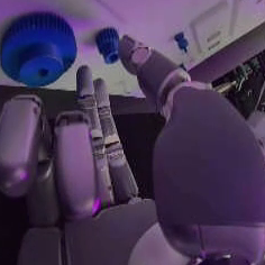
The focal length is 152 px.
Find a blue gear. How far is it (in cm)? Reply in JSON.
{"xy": [39, 48], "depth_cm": 8.5}
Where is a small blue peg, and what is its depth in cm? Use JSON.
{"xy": [106, 44], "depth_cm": 12.3}
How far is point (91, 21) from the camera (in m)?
0.109
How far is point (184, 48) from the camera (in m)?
0.192
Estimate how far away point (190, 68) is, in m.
0.329
